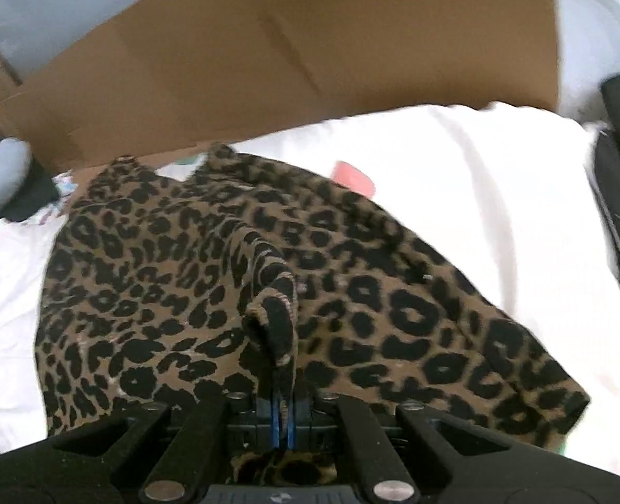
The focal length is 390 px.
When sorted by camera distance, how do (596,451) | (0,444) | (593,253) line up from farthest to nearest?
(0,444), (593,253), (596,451)

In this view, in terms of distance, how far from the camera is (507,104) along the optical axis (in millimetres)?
304

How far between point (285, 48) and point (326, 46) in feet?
0.177

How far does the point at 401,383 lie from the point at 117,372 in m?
0.189

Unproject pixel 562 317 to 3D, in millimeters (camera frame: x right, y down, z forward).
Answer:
(147, 34, 188)

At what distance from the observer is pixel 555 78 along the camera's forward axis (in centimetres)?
27.0

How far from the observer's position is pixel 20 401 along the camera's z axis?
287 millimetres

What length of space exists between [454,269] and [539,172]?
11.8 cm

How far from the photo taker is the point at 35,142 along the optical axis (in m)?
0.576

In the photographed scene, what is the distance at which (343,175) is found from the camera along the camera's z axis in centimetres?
32.4

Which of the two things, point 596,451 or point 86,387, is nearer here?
point 596,451

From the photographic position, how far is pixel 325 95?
1.268 feet

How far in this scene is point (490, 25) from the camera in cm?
24.7

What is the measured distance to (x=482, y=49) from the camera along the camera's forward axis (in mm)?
270

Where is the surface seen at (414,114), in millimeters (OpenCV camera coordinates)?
(98, -129, 339)

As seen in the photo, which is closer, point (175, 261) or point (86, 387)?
point (86, 387)

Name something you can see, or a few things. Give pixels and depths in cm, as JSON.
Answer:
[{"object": "leopard-print garment", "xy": [193, 266], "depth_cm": 30.1}, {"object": "cardboard box", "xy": [287, 46], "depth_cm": 35.7}]

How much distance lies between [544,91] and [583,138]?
0.058 metres
